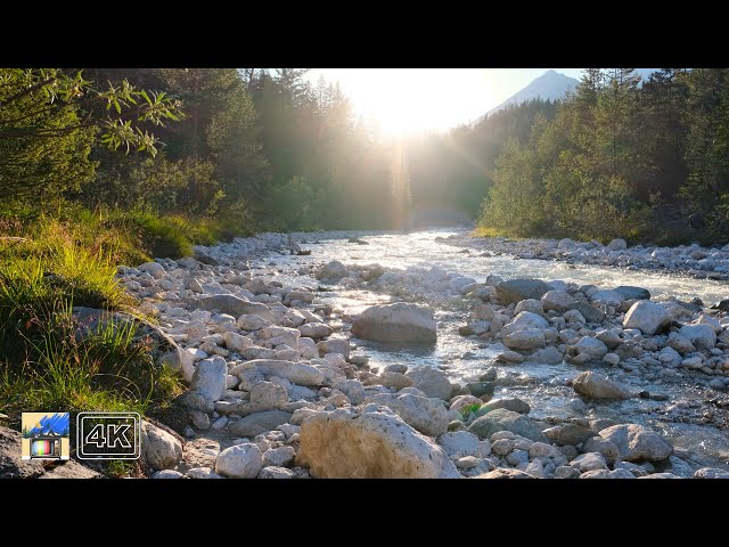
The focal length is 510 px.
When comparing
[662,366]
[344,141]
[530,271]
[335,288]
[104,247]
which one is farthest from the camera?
[344,141]

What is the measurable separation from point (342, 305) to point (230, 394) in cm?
545

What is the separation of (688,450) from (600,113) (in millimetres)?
30087

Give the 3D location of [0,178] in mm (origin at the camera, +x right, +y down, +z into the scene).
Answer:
(-4649, -1215, 6480)

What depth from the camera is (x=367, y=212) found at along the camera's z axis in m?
54.9

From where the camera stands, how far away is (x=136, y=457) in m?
2.47

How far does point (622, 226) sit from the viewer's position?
963 inches

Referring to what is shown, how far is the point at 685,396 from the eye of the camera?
16.8 ft

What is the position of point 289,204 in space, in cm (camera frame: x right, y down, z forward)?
(-572, -529, 3891)

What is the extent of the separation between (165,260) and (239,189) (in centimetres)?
2487

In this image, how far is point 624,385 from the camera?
531cm

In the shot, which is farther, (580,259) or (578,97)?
(578,97)

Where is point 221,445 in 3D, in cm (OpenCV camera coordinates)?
(-94, 113, 335)

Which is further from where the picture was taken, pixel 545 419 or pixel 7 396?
pixel 545 419

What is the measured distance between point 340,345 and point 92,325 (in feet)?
9.89

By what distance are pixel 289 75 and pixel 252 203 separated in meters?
18.8

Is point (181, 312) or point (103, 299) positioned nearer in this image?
point (103, 299)

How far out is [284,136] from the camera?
47.5 meters

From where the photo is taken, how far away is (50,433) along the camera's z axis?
2289mm

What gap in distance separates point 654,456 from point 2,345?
179 inches

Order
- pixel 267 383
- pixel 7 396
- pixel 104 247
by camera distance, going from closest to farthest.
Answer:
pixel 7 396 → pixel 267 383 → pixel 104 247

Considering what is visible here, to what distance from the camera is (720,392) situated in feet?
17.1

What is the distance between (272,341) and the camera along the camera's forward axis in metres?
5.79
